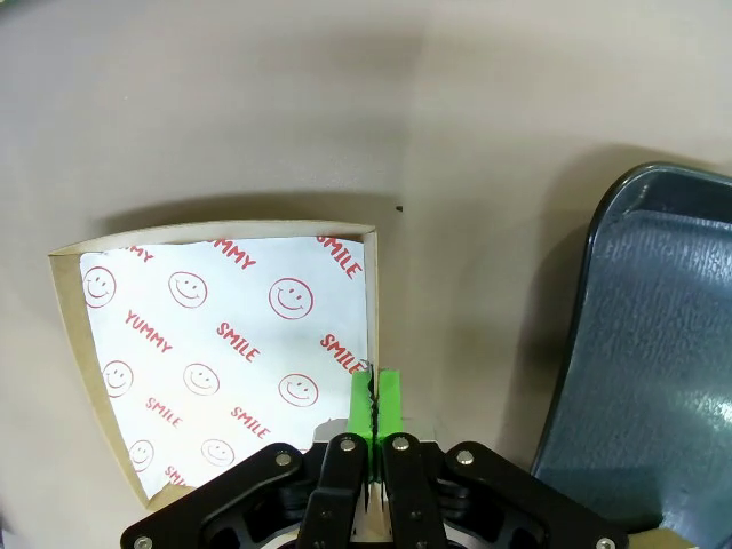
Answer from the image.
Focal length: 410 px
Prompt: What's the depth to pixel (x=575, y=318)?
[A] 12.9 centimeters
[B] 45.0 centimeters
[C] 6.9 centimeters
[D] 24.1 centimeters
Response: A

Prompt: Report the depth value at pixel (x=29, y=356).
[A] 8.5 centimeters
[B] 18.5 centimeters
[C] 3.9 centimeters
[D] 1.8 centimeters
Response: B

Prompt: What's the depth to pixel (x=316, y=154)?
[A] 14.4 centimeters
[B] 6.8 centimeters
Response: A

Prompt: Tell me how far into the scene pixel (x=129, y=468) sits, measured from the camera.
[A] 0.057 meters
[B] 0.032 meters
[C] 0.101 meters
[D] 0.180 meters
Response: D

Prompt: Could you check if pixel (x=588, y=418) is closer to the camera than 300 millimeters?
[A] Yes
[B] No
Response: A

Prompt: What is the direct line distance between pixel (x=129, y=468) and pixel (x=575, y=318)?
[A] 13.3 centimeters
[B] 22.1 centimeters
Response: B

